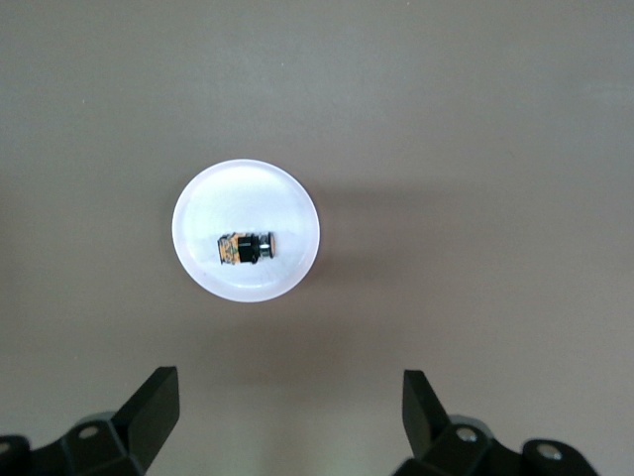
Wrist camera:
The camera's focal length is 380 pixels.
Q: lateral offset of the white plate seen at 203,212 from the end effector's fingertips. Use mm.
I'd say 134 millimetres to the left.
